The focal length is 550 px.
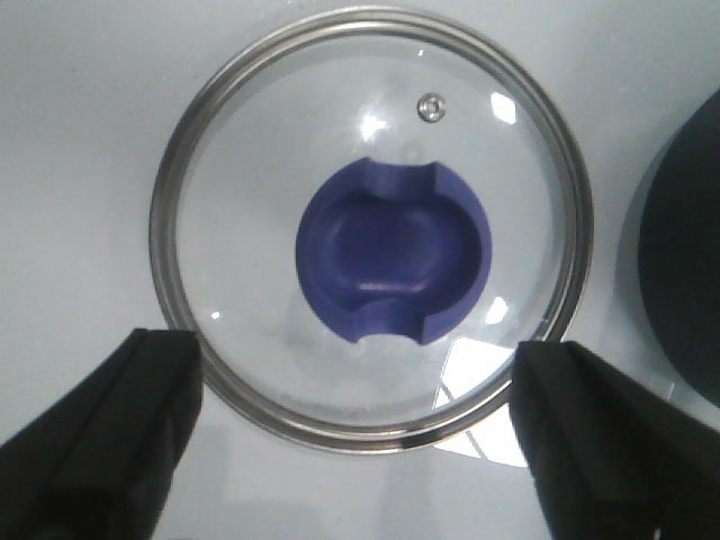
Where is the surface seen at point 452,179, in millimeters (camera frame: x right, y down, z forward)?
(29, -21, 174)

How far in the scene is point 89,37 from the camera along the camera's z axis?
0.701ft

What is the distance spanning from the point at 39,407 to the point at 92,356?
0.030 meters

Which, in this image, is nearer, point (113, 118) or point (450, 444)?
point (113, 118)

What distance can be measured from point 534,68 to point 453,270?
0.103 m

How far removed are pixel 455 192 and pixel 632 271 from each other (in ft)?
0.373

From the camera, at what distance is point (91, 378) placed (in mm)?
88

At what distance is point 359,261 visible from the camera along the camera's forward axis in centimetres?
18.1

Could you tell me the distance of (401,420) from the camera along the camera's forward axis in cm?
23.9

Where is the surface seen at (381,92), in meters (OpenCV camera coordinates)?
(0.009, -0.062, 0.225)

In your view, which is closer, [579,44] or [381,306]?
[381,306]

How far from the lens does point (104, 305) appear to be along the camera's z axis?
8.81 inches

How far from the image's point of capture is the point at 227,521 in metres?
0.236

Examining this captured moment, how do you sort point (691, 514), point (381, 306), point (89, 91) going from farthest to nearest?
point (89, 91), point (381, 306), point (691, 514)

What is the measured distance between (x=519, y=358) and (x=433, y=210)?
82mm

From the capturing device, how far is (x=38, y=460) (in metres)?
0.071

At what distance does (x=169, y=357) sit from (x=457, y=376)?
0.169 meters

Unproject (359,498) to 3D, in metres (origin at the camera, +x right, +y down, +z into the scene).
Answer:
(-0.001, 0.110, 0.241)

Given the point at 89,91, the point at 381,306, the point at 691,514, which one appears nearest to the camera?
the point at 691,514

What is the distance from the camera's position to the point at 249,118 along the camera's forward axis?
0.727ft

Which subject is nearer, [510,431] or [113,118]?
[113,118]

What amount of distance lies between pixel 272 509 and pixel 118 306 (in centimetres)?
10.7

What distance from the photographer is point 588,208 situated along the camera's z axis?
23.1 cm
